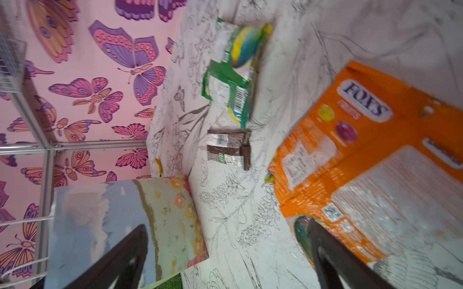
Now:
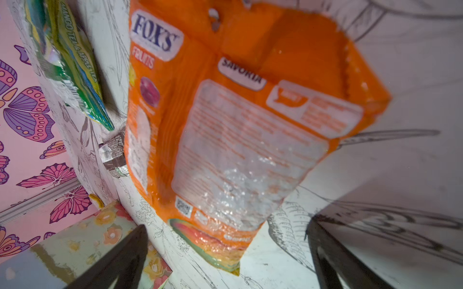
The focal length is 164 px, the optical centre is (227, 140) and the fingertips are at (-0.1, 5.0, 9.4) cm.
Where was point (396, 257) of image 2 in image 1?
out of view
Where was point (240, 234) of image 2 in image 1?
[374, 252]
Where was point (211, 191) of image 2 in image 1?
[373, 213]
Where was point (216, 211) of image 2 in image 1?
[367, 227]
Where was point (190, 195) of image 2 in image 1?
[348, 208]
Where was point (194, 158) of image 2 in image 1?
[374, 187]
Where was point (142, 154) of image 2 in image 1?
[311, 164]
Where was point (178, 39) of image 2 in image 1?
[389, 112]
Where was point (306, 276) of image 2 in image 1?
out of view
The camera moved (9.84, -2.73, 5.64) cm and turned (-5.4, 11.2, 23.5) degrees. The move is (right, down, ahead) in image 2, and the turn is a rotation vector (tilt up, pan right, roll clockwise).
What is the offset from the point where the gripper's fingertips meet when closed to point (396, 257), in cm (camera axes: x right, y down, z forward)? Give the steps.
Same point in image 1: out of view, so can't triangulate
Estimated depth ≈ 7.4 cm
Right of the camera ≈ 7.7 cm
Down from the camera ≈ 5.0 cm
From the fingertips = (right, down, depth) - fingertips = (7.7, 5.0, 7.4) - (-0.1, 5.0, 9.4) = (7.8, 0.0, -2.0) cm
If I closed now, would that point be between the fingertips? no
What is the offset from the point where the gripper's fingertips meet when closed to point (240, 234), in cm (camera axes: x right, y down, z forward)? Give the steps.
Same point in image 1: (374, 252)
Lens distortion: small
With the camera's turn undone = (374, 252) rotated by (5.4, -11.2, -23.5) degrees = (343, 168)
Disparity in x = 343 - 240 = 103 px
Pixels from centre = 343 - 227 = 116 px
Depth = (focal length · move right - pixels from centre · move ahead) / disparity = (164 · 9.84 - 116 · 5.64) / 103 = (1613.76 - 654.24) / 103 = 959.52 / 103 = 9.3 cm
Right of the camera ≈ 0.8 cm
Down from the camera ≈ 5.0 cm
From the fingertips = (right, down, depth) - fingertips = (0.8, 5.0, 9.3) - (-0.1, 5.0, 9.4) = (0.9, 0.0, -0.1) cm
If I closed now, would that point be between the fingertips? yes
